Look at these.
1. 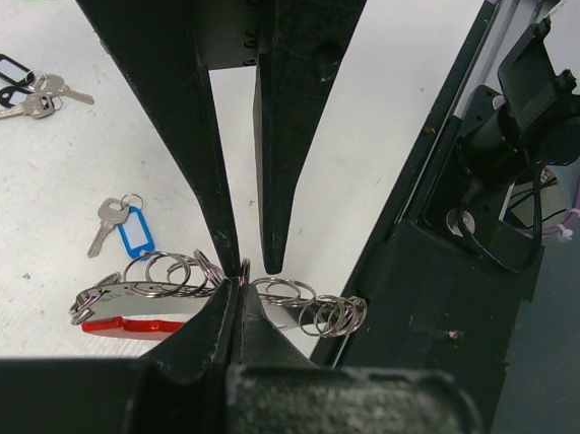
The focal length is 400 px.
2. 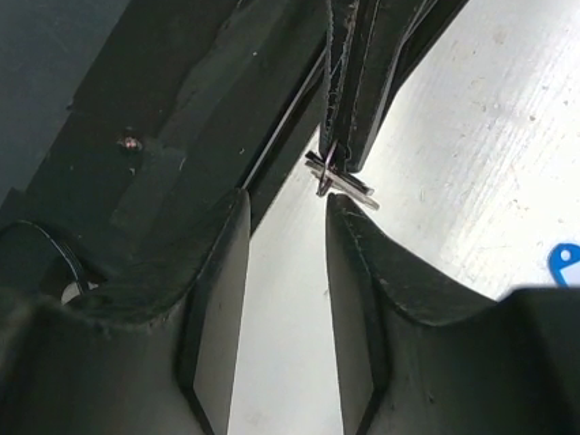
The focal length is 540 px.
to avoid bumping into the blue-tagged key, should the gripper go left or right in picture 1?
right

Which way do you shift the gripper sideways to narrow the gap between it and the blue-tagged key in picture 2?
right

